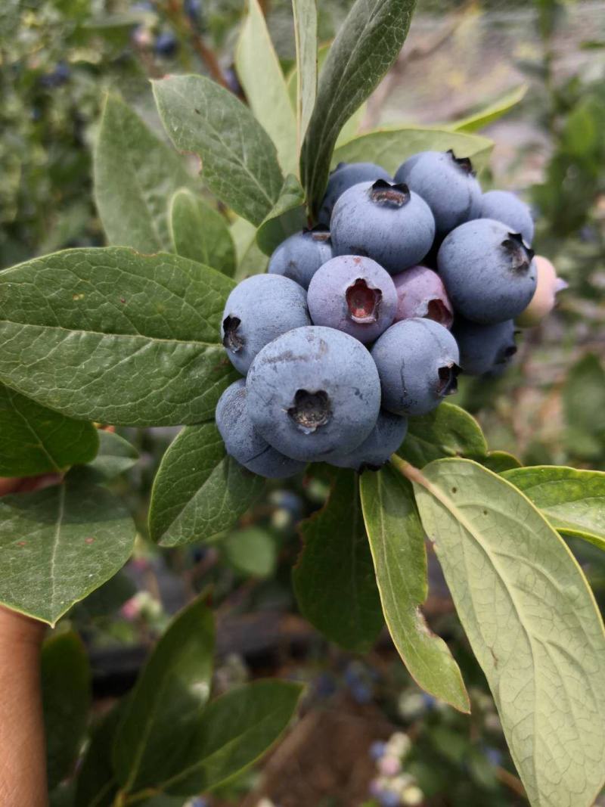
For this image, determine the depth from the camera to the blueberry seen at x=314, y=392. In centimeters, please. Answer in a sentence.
The distance from the camera to the blueberry seen at x=314, y=392 is 10.9 cm.

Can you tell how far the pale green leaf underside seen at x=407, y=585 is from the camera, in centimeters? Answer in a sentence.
From the viewpoint of this photo, the pale green leaf underside seen at x=407, y=585 is 12.7 cm away.

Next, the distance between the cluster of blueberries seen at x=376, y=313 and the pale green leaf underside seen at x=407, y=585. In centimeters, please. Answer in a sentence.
The cluster of blueberries seen at x=376, y=313 and the pale green leaf underside seen at x=407, y=585 sit about 4.4 cm from each other.

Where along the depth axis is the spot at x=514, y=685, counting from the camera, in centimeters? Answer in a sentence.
Looking through the camera, the spot at x=514, y=685 is about 11.7 cm away.

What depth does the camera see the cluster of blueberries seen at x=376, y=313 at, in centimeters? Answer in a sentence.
The cluster of blueberries seen at x=376, y=313 is at a depth of 11.9 cm.

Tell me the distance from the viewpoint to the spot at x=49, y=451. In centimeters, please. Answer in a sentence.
Looking through the camera, the spot at x=49, y=451 is about 14.2 cm away.

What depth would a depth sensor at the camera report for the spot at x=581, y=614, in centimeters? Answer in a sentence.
Relative to the camera, the spot at x=581, y=614 sits at a depth of 11.3 cm.

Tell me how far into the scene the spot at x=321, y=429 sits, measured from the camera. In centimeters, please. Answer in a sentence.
The estimated depth of the spot at x=321, y=429 from the camera is 11.1 cm.

